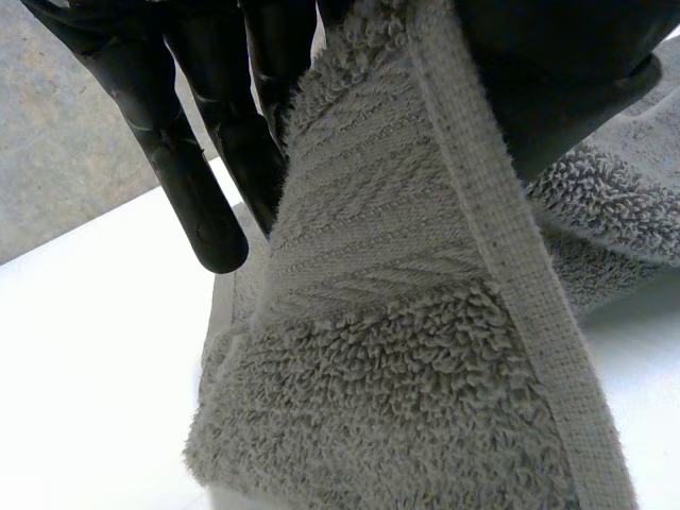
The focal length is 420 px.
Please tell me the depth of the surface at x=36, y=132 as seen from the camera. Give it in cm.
52.8
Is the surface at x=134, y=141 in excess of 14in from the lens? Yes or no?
Yes.
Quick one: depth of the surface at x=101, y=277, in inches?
18.2
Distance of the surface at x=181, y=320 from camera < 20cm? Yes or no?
No.
